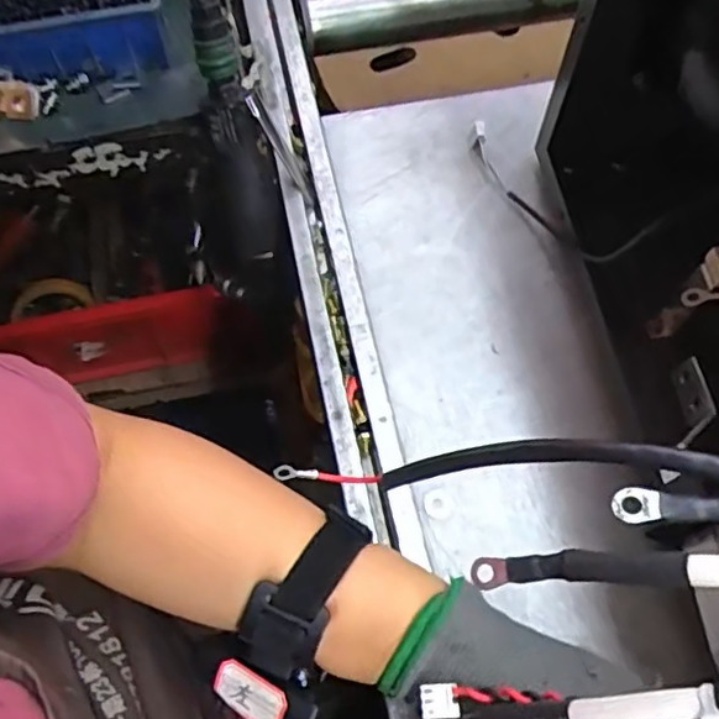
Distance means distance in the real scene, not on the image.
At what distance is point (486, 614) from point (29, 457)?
0.190 m

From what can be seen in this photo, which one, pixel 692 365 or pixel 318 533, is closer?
pixel 318 533

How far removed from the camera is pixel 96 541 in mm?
317

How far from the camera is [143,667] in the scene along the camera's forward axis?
1.432 feet

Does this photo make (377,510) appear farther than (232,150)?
No

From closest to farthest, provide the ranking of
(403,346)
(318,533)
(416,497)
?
(318,533) → (416,497) → (403,346)

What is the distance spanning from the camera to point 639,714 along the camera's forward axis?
23.3 centimetres

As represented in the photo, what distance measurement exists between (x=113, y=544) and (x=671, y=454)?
23.2 centimetres

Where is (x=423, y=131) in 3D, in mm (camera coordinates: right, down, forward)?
(47, -169, 538)

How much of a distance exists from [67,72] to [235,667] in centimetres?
41.1

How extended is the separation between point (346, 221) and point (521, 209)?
122mm

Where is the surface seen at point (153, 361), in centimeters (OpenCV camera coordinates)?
(-24.4, 0.2, 84.9)

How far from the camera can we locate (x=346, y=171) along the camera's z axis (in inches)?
20.63

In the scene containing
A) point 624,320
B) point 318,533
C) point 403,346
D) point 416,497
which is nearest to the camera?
point 318,533

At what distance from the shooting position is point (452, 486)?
0.417 metres

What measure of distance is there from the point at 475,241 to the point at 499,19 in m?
0.287

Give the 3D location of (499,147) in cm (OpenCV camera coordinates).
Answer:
(10.2, -15.5, 52.9)

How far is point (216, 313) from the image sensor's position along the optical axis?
0.797 m

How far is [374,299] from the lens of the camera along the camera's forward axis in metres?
0.473

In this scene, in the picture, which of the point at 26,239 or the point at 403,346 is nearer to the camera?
the point at 403,346

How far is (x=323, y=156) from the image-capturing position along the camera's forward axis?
53.0 centimetres

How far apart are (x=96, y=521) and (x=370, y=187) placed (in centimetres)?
30.7

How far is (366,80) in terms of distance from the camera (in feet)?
2.633
